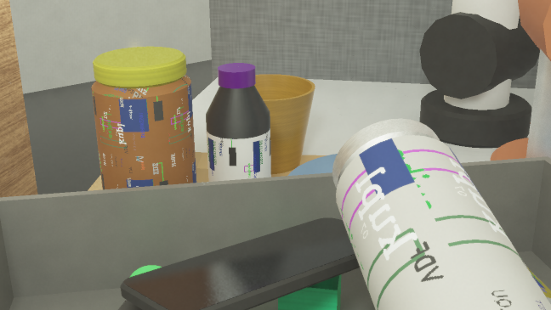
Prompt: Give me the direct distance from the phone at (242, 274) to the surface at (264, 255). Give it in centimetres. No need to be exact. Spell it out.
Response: Three centimetres

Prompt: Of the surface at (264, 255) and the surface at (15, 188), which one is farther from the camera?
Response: The surface at (15, 188)

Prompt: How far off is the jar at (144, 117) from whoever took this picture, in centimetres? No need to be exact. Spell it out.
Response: Forty-four centimetres

